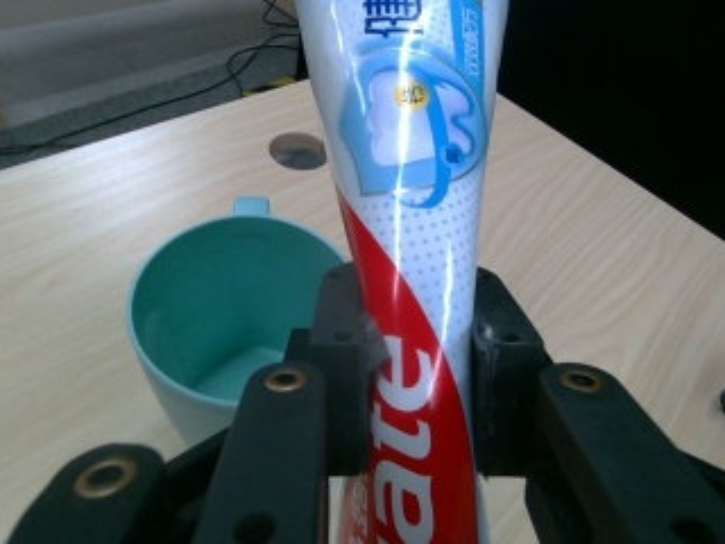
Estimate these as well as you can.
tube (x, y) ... x=413, y=214
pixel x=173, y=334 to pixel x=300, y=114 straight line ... 0.282 m
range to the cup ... 0.228 m
